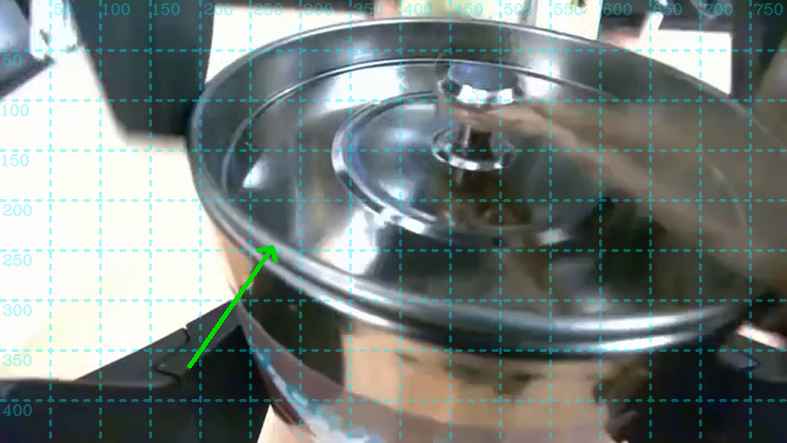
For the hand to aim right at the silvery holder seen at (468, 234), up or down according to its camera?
up
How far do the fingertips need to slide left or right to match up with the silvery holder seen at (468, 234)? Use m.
right 0.003 m
